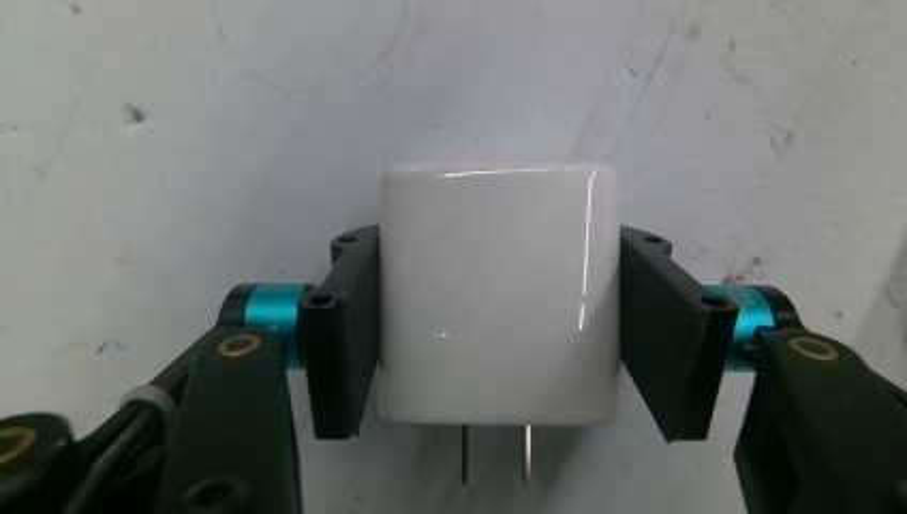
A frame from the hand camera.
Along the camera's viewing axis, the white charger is 80mm out.
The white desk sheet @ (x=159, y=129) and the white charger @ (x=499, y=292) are 96mm apart.
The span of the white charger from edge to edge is 42mm.
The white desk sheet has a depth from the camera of 115mm.
